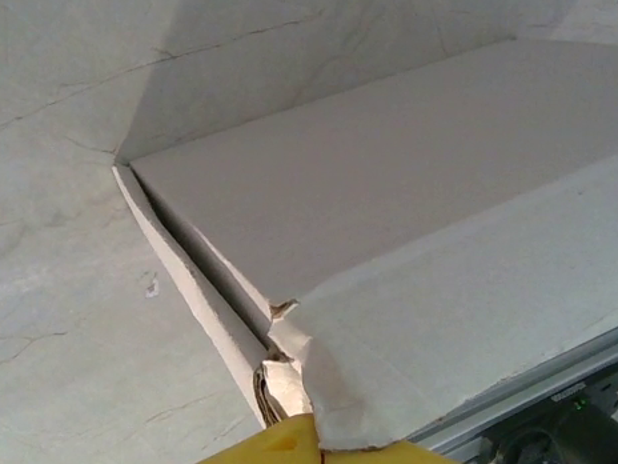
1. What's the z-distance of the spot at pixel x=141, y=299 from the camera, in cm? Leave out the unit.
21.7
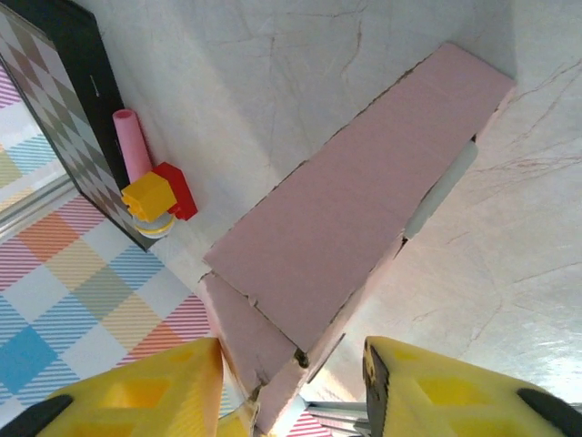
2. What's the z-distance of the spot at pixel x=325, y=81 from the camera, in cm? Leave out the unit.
19.0
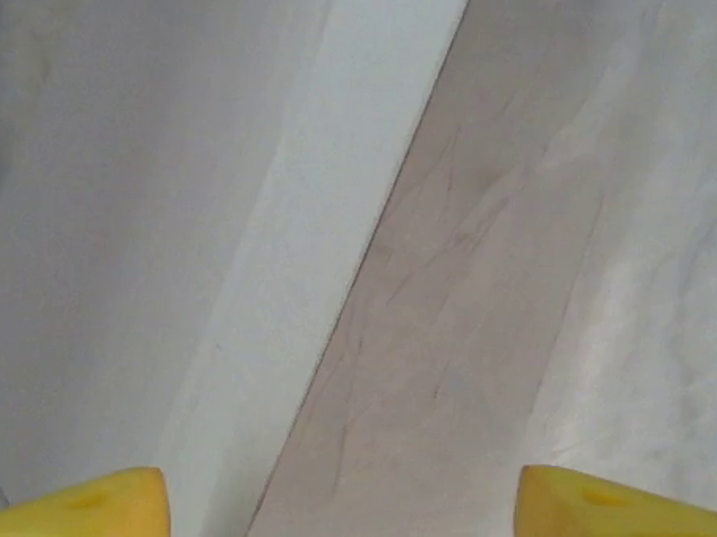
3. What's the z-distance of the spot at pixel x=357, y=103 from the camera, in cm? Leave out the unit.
11.2
